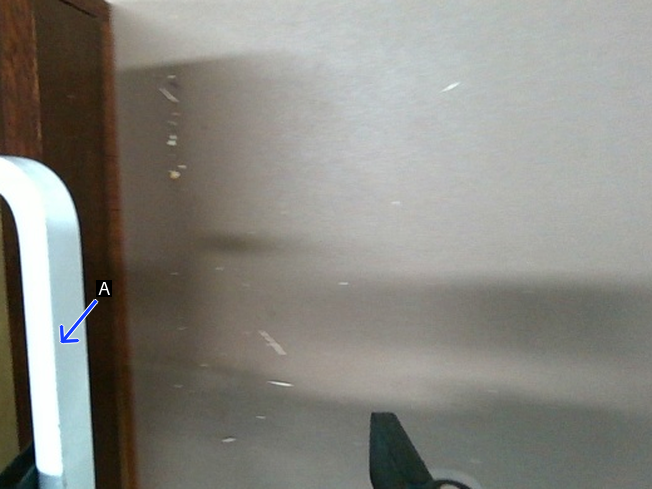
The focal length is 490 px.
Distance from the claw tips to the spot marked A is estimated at 75 mm.
